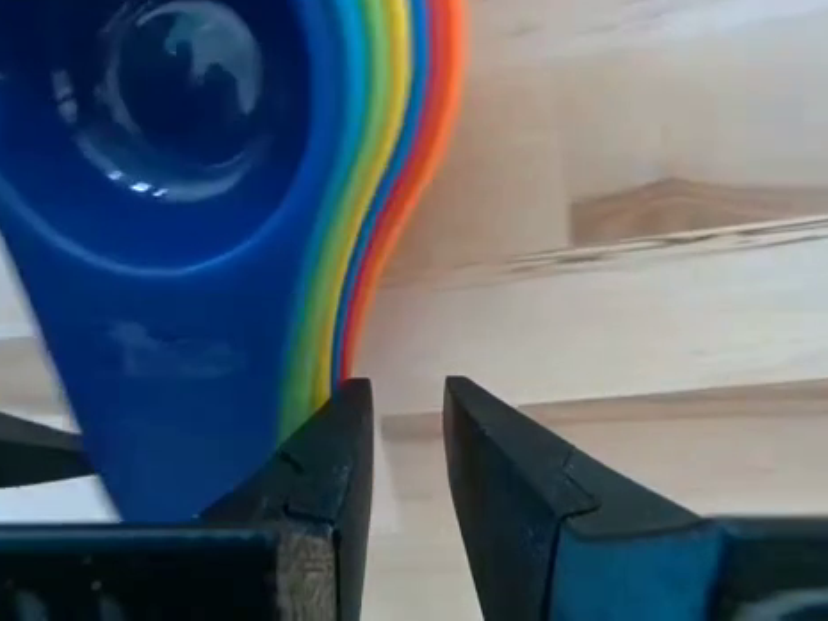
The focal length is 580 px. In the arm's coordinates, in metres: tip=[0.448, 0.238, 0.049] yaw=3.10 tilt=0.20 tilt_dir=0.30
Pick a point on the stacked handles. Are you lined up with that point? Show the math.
Stacked handles: at (308, 394)
Where the gripper would land: (435, 294)
Gap right in the image ≈ -0.017 m
Gap up in the image ≈ 0.007 m, ignoring height (the point only appears below the landing spot because of the viewpoint)
Image right, in the arm's axes = (cos(yaw), sin(yaw)) = (cos(3.10), sin(3.10)) = (-0.999, 0.042)
Image up, in the arm's axes = (-sin(yaw), cos(yaw)) = (-0.042, -0.999)
Move = gap right × image right + gap up × image up = -0.017 × (-0.999, 0.042) + 0.007 × (-0.042, -0.999) = (0.017, -0.008) m
Target = tip + move = (0.448, 0.238) + (0.017, -0.008) = (0.465, 0.230) m
Distance to move = √(0.017² + (-0.008)²) = 0.019 m
Lined up (within 0.02 m)? 0.019 < 0.02, so yes
